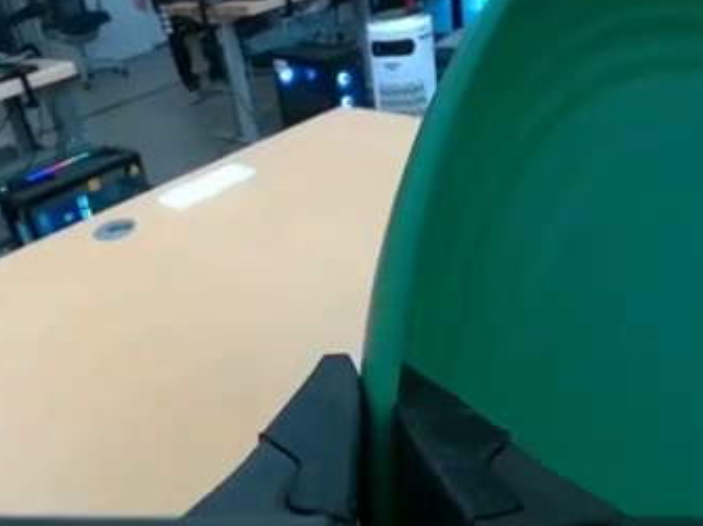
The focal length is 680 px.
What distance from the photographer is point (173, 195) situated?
1262 millimetres

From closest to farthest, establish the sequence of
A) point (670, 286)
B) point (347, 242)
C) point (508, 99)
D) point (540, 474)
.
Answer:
point (540, 474), point (508, 99), point (670, 286), point (347, 242)

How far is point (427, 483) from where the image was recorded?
7.0 cm

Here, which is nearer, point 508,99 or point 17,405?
point 508,99

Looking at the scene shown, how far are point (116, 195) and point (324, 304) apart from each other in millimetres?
1734

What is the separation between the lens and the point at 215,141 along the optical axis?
3797 millimetres

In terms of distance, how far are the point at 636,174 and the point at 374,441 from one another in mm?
101

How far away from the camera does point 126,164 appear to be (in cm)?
235.2

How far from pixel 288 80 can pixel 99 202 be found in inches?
64.11

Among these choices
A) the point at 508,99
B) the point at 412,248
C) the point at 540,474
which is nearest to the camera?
the point at 540,474

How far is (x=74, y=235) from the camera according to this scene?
1.162 meters

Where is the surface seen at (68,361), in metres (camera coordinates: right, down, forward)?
(-0.350, 0.121, 0.809)

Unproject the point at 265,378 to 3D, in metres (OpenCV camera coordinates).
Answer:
(-0.094, 0.125, 0.731)

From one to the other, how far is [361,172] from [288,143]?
0.893ft

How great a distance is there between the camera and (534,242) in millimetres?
145

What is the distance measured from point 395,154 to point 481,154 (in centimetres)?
116.3

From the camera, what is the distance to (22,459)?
659 mm

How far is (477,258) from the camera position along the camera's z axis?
13.6 centimetres

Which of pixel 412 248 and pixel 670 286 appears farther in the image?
pixel 670 286

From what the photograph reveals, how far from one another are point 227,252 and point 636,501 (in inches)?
35.63

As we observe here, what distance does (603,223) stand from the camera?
0.152 m

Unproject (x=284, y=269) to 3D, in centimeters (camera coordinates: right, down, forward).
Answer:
(-9.5, 0.9, 94.6)

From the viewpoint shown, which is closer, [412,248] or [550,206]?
[412,248]
